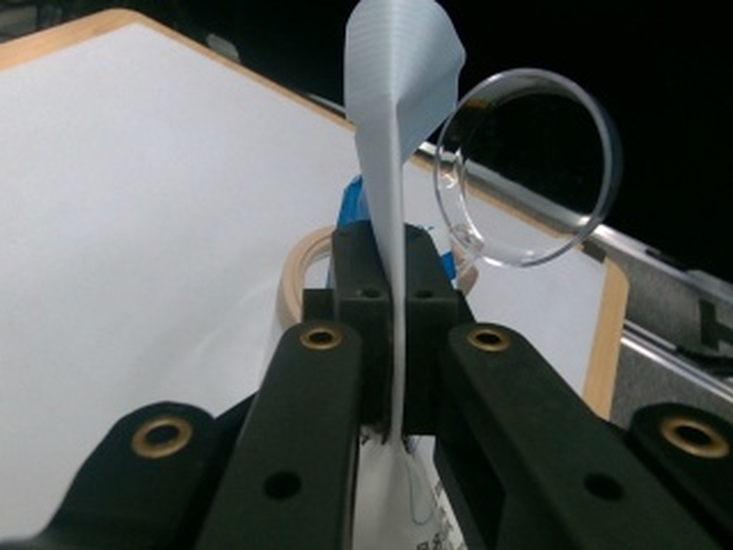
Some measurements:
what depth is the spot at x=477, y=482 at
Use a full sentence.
Measured from the camera, the spot at x=477, y=482 is 7.3 centimeters away.
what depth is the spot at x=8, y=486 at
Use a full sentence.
Measured from the camera, the spot at x=8, y=486 is 21.2 centimeters away.
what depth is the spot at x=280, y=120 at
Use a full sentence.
Measured from the camera, the spot at x=280, y=120 is 44.6 centimeters away.
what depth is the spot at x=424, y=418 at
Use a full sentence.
Measured from the camera, the spot at x=424, y=418 is 9.0 centimeters away.
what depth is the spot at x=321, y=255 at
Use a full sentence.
Measured from the camera, the spot at x=321, y=255 is 23.1 centimeters away.
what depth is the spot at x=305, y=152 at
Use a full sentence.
Measured from the camera, the spot at x=305, y=152 is 42.4 centimeters away.
